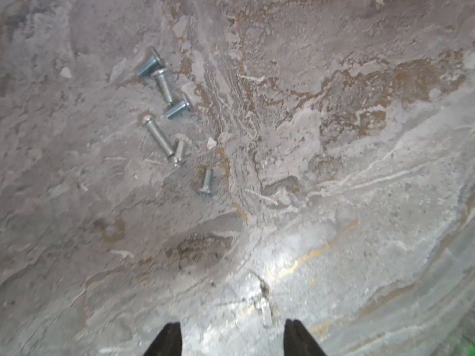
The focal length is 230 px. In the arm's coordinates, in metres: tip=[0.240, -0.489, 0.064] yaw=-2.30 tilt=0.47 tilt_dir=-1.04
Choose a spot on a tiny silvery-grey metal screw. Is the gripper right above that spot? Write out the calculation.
Tiny silvery-grey metal screw: pixel (153, 63)
Going straight down, the gripper lands at: (221, 287)
Error right in the image ≈ -0.038 m
Error up in the image ≈ 0.118 m
Image right, in the arm's axes = (cos(yaw), sin(yaw)) = (cos(-2.30), sin(-2.30)) = (-0.666, -0.746)
Image up, in the arm's axes = (-sin(yaw), cos(yaw)) = (0.746, -0.666)
Move = error right · image right + error up · image up = -0.038 · (-0.666, -0.746) + 0.118 · (0.746, -0.666) = (0.113, -0.050) m
Target = tip + move = (0.240, -0.489) + (0.113, -0.050) = (0.353, -0.539) m
Length of the move = √(0.113² + (-0.050)²) = 0.124 m
Lined up (within 0.02 m)? 0.124 ≥ 0.02, so no
